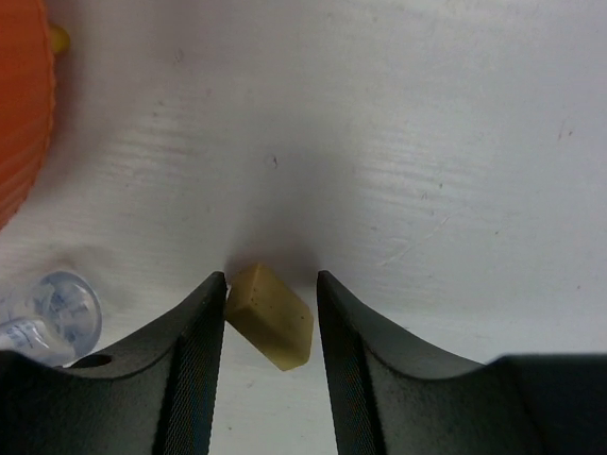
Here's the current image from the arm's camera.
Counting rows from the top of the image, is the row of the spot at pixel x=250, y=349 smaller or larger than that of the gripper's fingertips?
The row number is larger for the spot at pixel x=250, y=349.
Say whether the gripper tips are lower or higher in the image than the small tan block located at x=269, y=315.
In the image, the gripper tips appear higher than the small tan block located at x=269, y=315.
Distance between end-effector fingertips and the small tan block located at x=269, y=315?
It measures 0.02 m.
